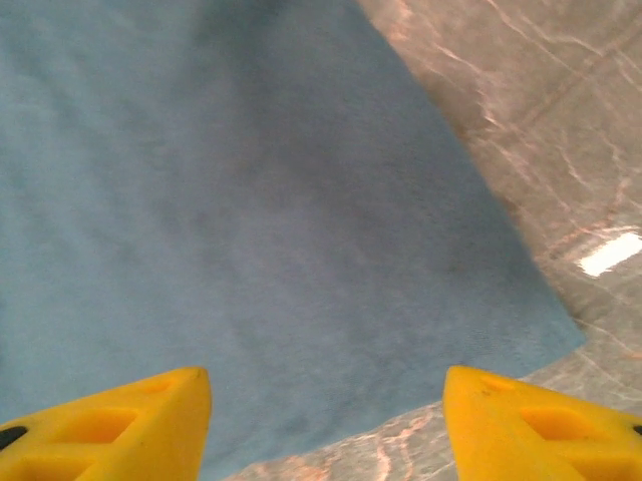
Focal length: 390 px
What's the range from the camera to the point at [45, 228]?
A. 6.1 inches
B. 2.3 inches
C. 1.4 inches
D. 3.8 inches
A
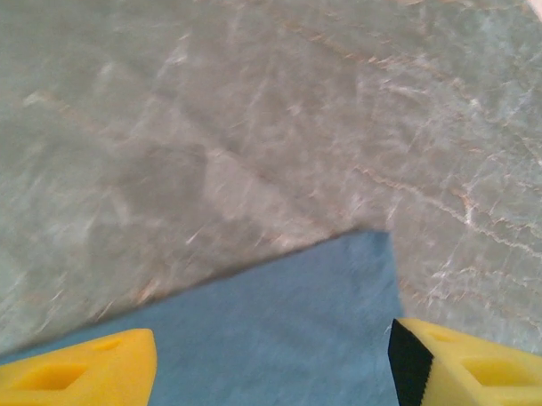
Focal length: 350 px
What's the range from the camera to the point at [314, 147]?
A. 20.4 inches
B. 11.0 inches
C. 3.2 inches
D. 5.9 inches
D
